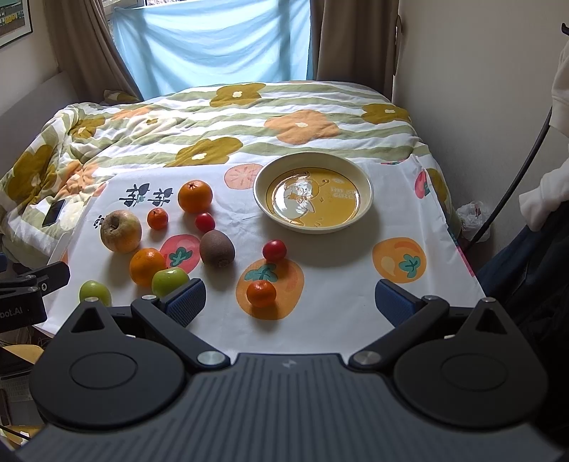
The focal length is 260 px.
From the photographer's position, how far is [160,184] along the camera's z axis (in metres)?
0.505

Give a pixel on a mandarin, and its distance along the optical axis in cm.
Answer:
(261, 293), 31.4 cm

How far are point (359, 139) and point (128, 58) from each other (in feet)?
5.352

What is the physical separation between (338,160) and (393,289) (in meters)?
0.408

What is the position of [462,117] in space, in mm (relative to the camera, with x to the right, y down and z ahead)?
(696, -401, 829)

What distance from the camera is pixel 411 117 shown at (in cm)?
126.4

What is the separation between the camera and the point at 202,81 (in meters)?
1.545

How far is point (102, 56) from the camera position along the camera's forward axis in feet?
3.888

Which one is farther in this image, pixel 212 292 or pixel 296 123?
pixel 296 123

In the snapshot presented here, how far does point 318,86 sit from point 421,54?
0.572 meters

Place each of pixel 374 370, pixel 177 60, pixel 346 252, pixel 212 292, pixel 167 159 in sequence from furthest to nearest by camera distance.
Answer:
1. pixel 177 60
2. pixel 167 159
3. pixel 346 252
4. pixel 212 292
5. pixel 374 370

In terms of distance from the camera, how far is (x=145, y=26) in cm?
119.1

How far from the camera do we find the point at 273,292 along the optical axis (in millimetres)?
319

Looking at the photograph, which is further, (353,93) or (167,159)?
(353,93)

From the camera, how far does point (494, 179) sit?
70.5cm

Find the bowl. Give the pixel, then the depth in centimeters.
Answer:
[366, 192], 43.4 centimeters

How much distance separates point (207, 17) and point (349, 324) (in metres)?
1.757

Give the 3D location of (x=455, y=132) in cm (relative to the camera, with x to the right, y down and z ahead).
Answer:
(69.7, -35.7, 89.8)

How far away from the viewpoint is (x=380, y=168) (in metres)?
0.523
